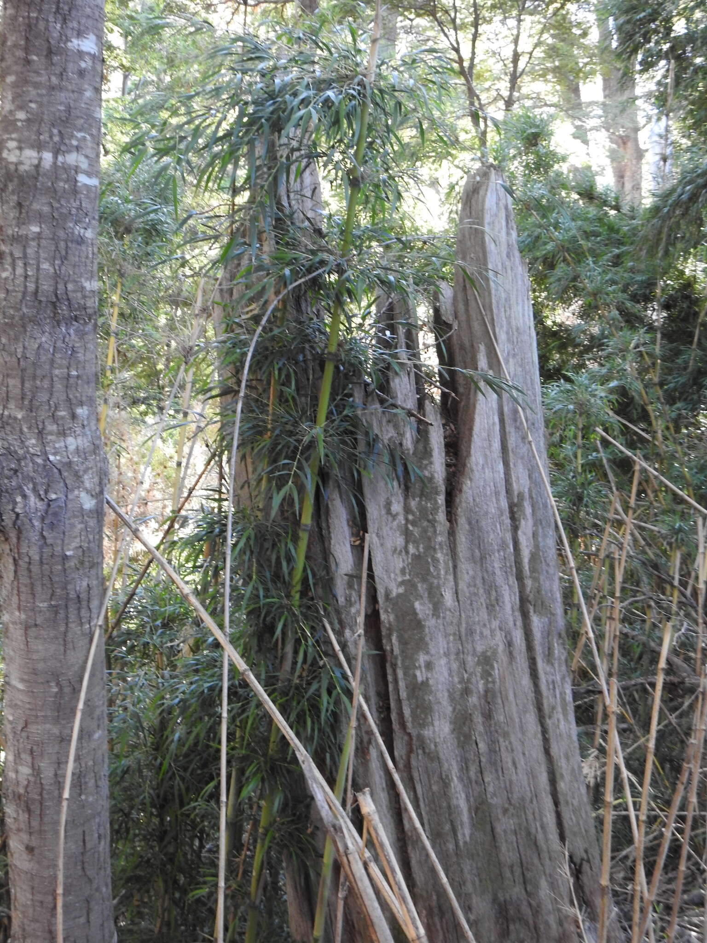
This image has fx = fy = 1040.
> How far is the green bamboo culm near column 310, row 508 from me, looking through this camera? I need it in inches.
133.6 inches
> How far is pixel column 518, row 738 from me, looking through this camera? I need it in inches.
142.9 inches
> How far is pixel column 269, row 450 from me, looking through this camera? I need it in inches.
134.8 inches
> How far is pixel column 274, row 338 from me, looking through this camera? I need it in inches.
135.9 inches
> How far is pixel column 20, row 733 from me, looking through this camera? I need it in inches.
121.9 inches
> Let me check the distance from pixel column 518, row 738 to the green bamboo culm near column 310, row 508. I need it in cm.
111.2 centimeters
